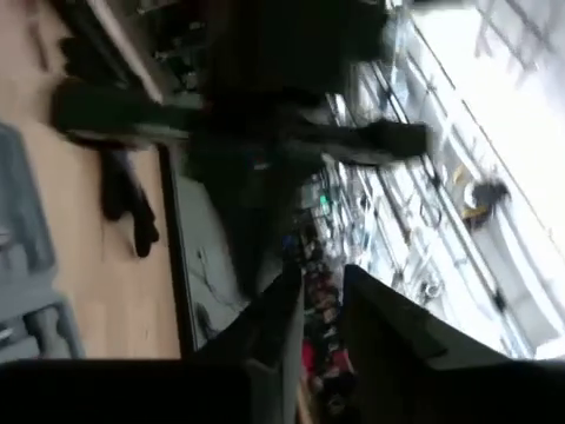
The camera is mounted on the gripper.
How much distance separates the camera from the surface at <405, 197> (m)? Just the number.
4.545
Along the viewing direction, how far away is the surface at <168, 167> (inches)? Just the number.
27.1
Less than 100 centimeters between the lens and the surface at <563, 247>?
no
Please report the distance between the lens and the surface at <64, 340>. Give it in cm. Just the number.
27.2
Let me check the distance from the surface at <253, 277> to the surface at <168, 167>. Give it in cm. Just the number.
54.9
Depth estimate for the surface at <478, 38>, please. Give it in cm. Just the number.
339.5
